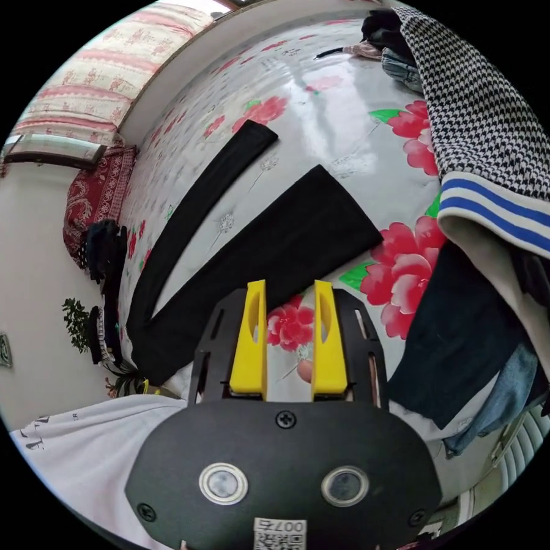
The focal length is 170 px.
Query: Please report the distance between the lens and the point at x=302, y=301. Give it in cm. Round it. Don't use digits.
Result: Twenty-two centimetres.
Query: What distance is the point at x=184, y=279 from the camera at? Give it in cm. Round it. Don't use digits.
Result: Thirty-six centimetres.
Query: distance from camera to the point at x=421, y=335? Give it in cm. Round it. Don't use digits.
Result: Thirteen centimetres.
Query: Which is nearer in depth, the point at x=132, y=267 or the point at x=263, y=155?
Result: The point at x=263, y=155.
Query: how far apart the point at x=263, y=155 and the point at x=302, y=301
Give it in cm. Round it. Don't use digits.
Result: Twenty-seven centimetres.
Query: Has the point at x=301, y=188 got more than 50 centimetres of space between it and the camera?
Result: Nope.
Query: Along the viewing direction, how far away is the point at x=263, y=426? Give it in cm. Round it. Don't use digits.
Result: Four centimetres.
